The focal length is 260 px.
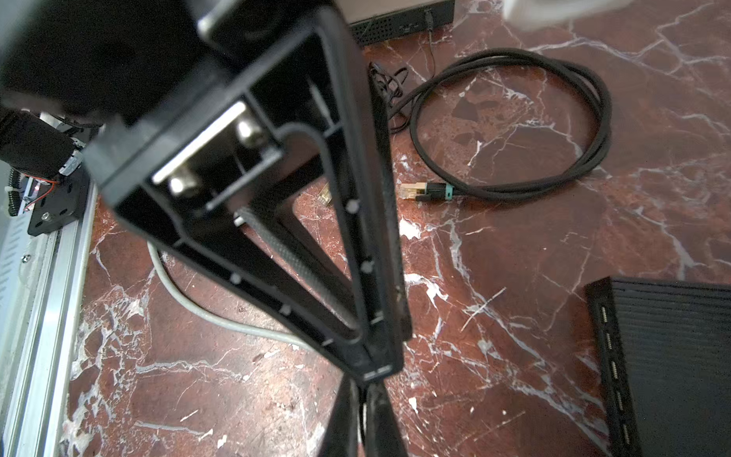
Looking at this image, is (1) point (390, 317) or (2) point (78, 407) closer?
(1) point (390, 317)

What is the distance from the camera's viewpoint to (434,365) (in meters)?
0.18

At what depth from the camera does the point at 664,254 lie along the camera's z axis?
7.19 inches

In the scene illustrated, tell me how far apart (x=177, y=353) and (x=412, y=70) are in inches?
13.90

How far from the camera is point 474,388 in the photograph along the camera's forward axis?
0.17 m

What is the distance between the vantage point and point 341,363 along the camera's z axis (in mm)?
76

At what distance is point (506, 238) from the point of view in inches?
8.16

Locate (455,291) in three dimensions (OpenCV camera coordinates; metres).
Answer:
(0.067, 0.044, 0.199)

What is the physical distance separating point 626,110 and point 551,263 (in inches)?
5.83

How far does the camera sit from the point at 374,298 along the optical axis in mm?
70

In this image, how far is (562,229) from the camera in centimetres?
20.2

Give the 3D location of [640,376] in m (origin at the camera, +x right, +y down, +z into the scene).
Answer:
(0.143, 0.072, 0.140)

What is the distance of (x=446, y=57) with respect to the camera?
300 millimetres

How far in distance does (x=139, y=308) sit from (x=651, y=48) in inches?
20.77

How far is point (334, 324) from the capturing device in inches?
3.01

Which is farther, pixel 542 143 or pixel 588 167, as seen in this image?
pixel 542 143

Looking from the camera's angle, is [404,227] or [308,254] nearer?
[308,254]

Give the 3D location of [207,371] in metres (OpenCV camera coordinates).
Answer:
(-0.129, 0.110, 0.213)

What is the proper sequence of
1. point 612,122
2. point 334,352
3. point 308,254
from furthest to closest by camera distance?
point 612,122 → point 308,254 → point 334,352

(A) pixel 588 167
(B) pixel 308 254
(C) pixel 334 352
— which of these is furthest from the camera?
(A) pixel 588 167

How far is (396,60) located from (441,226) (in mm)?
207

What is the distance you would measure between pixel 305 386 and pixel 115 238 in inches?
11.01

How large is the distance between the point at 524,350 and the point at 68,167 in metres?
0.55
